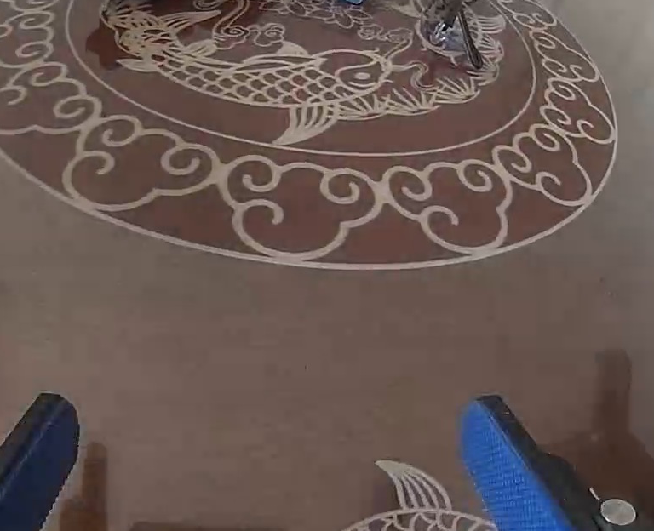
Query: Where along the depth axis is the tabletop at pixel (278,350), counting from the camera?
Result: approximately 15.0 cm
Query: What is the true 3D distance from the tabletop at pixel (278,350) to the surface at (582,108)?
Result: approximately 21.8 cm
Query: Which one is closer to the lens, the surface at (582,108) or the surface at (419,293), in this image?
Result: the surface at (419,293)
